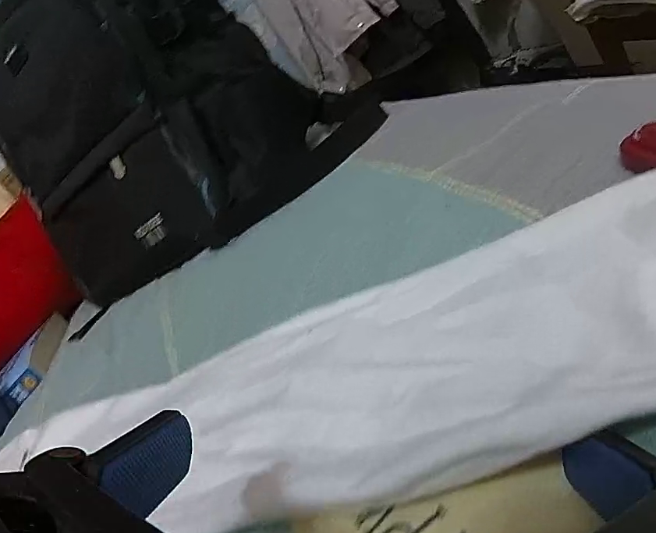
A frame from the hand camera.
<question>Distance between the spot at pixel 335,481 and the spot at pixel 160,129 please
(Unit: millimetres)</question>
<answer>~438 mm.</answer>
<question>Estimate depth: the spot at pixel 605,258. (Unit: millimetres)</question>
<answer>~172 mm.</answer>
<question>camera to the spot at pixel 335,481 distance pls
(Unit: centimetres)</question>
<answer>~16.9 cm.</answer>
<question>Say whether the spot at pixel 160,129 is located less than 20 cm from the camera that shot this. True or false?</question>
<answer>False.</answer>
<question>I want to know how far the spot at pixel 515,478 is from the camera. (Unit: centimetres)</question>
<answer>~13.3 cm.</answer>
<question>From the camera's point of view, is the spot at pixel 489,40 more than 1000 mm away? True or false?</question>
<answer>True.</answer>
